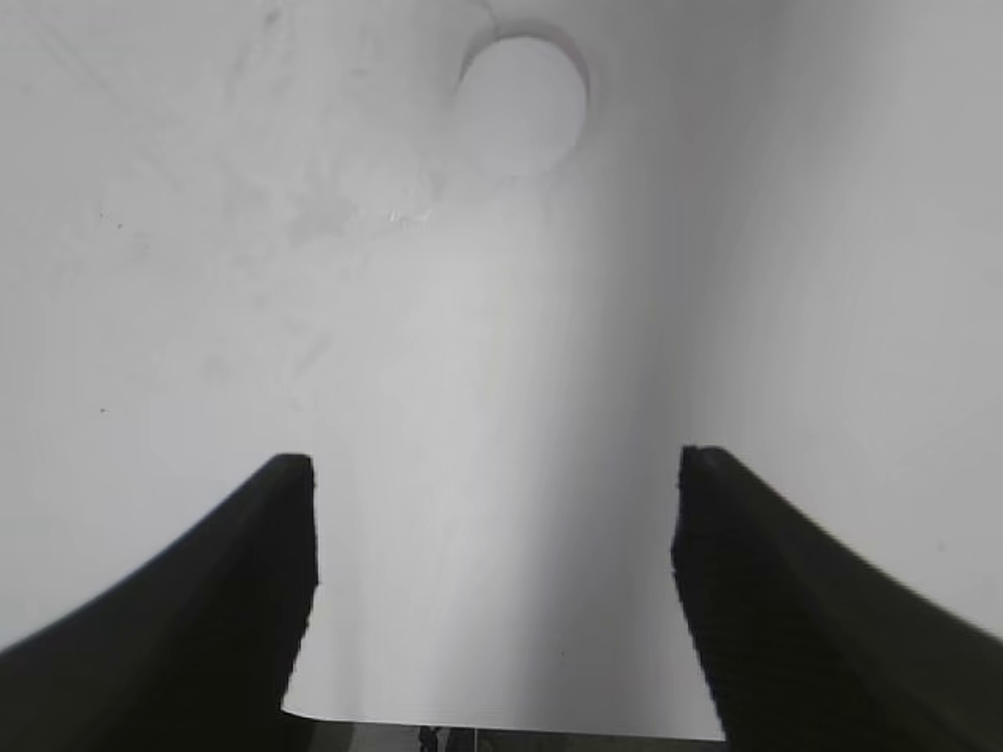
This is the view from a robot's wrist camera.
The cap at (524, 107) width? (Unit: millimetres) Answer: 39 mm.
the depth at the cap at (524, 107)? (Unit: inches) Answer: 9.0 in.
